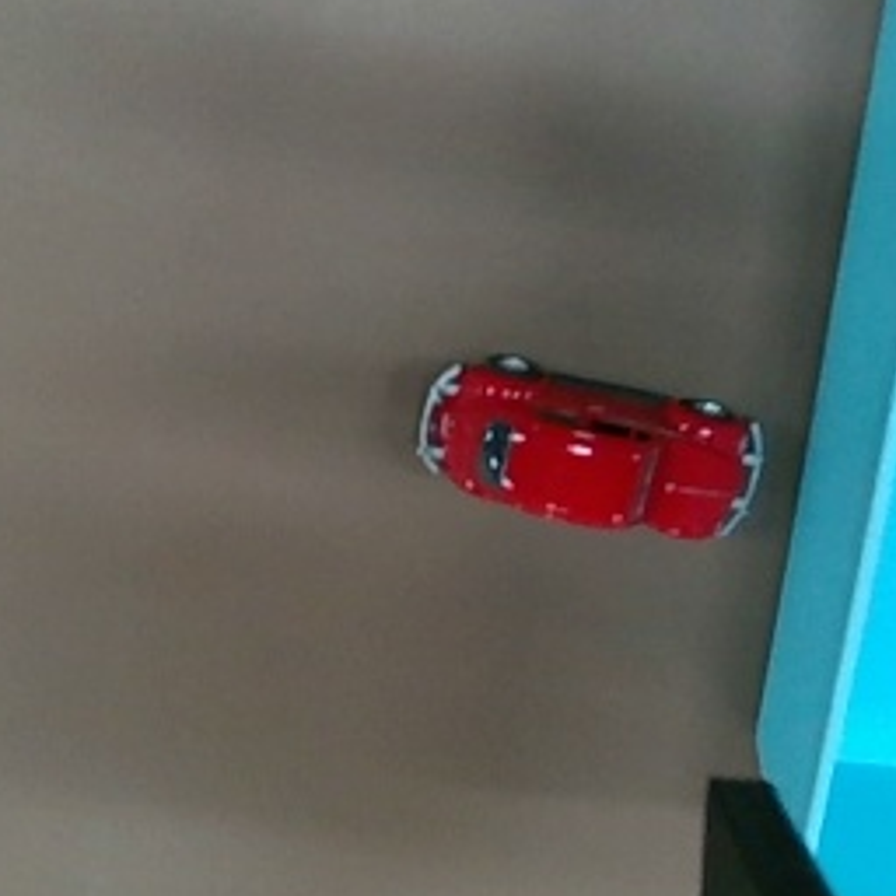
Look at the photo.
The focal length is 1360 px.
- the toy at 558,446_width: 0.049 m.
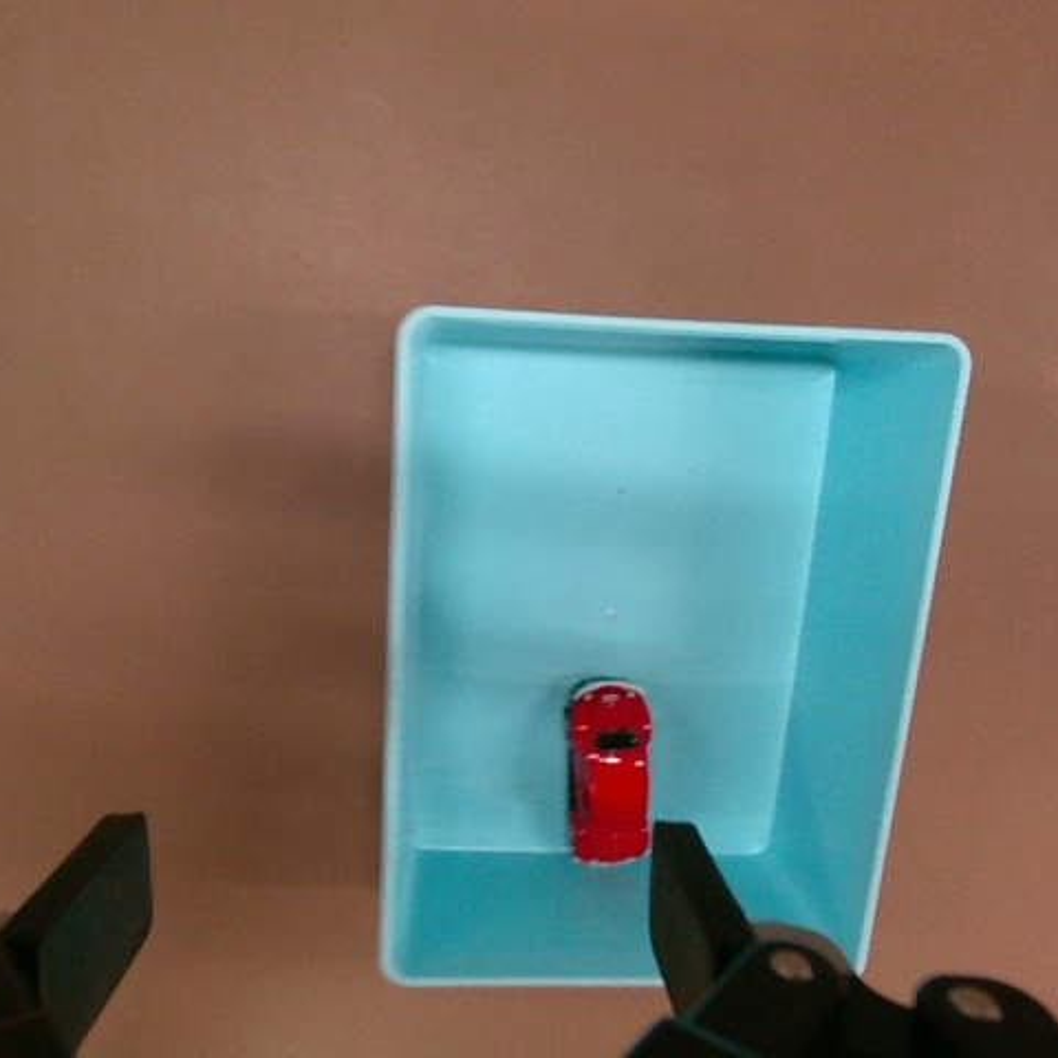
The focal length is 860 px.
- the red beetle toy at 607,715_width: 0.043 m.
